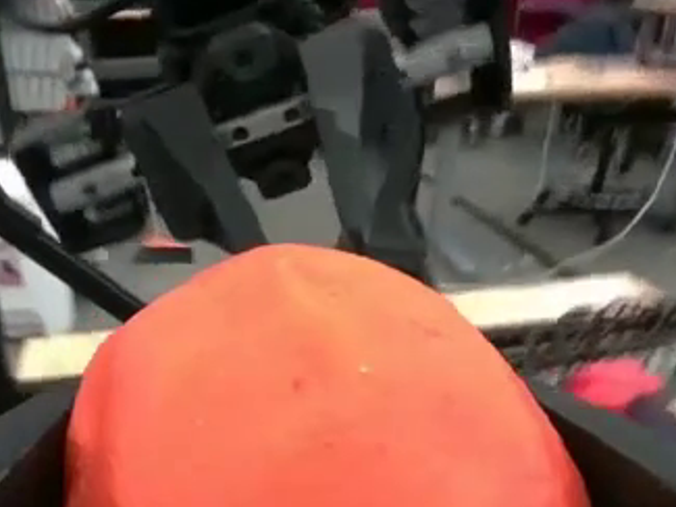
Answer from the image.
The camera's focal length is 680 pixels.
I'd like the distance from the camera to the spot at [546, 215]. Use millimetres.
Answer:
3419
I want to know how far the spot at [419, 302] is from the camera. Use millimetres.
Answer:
96
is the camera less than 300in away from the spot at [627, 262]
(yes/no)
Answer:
yes
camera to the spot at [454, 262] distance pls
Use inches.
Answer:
114.4
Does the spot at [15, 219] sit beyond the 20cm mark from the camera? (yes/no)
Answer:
yes
